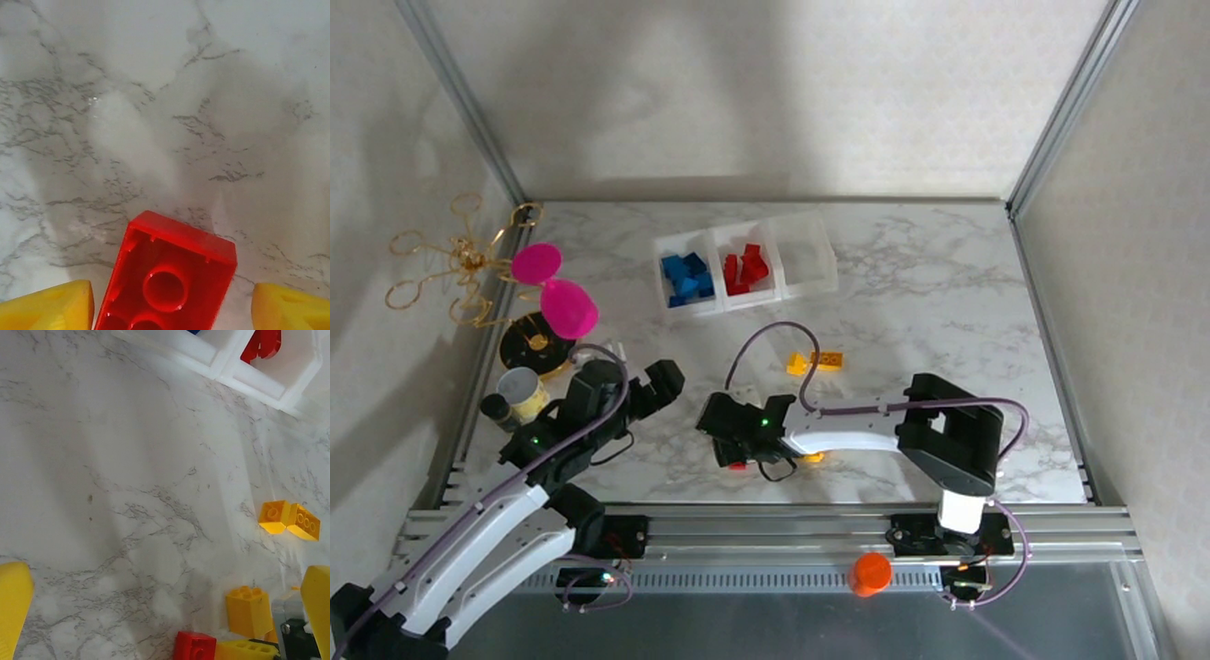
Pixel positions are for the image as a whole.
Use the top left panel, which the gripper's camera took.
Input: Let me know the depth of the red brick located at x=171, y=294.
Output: ~3.3 inches
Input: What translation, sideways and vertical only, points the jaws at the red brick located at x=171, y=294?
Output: left: 0.0 inches, then up: 0.3 inches
